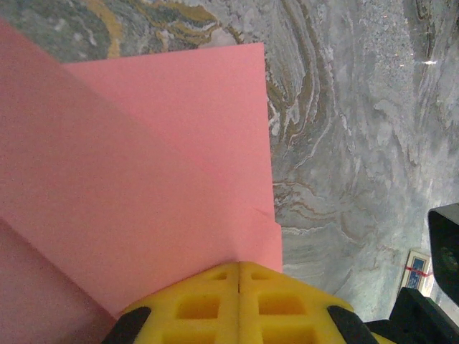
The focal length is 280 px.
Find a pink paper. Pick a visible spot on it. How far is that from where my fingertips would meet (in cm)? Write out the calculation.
Where the fingertips would meet: at (237, 278), depth ≈ 9.3 cm
Pink paper: at (126, 216), depth ≈ 6.1 cm
Forward = object depth - fingertip depth = 6.1 - 9.3 = -3.2 cm
Right of the fingertips ≈ -2.5 cm
Down from the fingertips ≈ -2.5 cm
Straight-line distance = sqrt(forward^2 + right^2 + down^2) = sqrt((-3.2)^2 + (-2.5)^2 + (-2.5)^2) = 4.8 cm
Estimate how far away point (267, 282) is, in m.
0.074
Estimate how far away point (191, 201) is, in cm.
7.3
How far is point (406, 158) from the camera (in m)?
0.211
